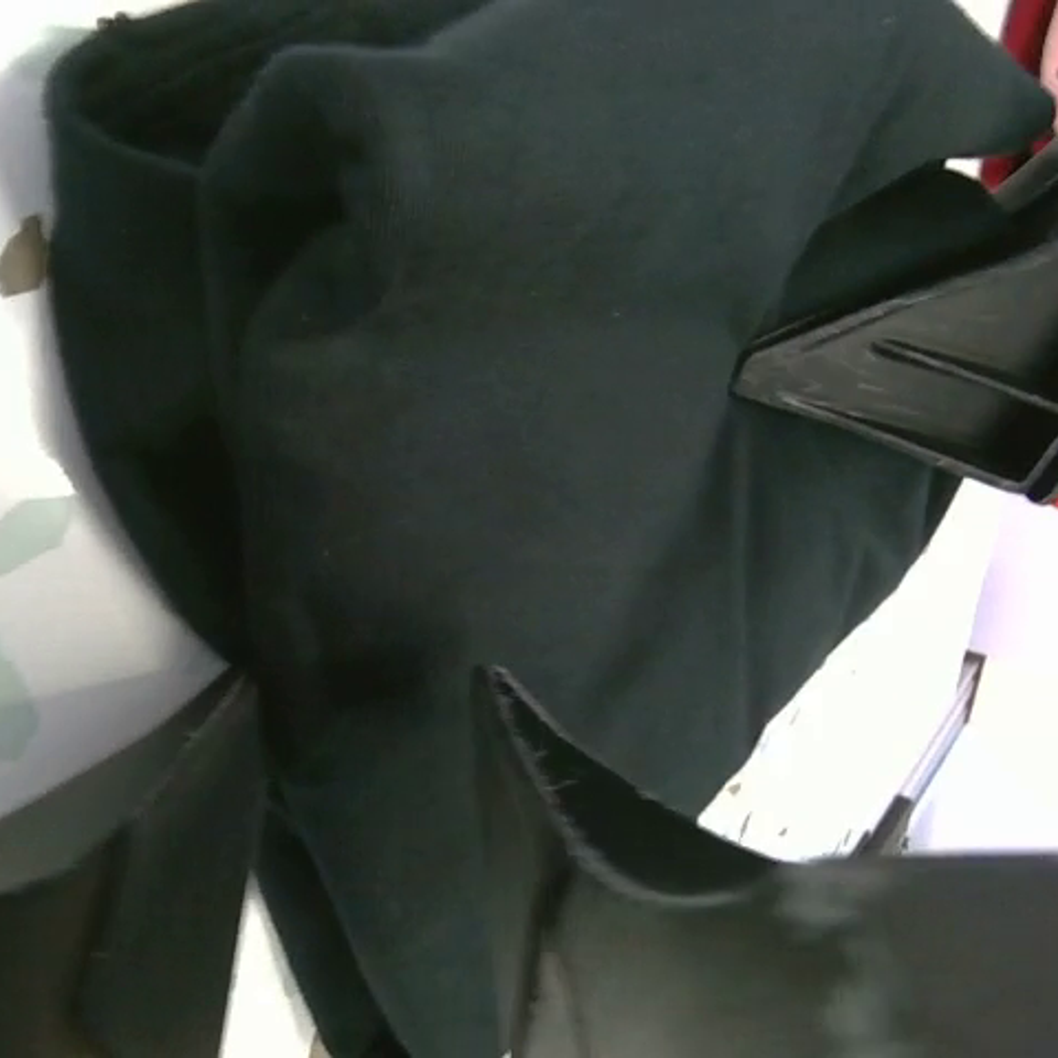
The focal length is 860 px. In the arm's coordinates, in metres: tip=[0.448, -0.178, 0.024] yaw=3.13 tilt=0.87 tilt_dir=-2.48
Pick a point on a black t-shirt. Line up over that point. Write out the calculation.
Black t-shirt: pixel (415, 274)
Where the gripper would land: (365, 677)
Error right in the image ≈ 0.003 m
Error up in the image ≈ 0.067 m
Image right, in the arm's axes = (cos(yaw), sin(yaw)) = (cos(3.13), sin(3.13)) = (-1.000, 0.012)
Image up, in the arm's axes = (-sin(yaw), cos(yaw)) = (-0.012, -1.000)
Move = error right × image right + error up × image up = 0.003 × (-1.000, 0.012) + 0.067 × (-0.012, -1.000) = (-0.004, -0.067) m
Goal = tip + move = (0.448, -0.178) + (-0.004, -0.067) = (0.444, -0.245) m
Distance to move = √((-0.004)² + (-0.067)²) = 0.067 m
Lined up already (within 0.02 m)? 0.067 ≥ 0.02, so no
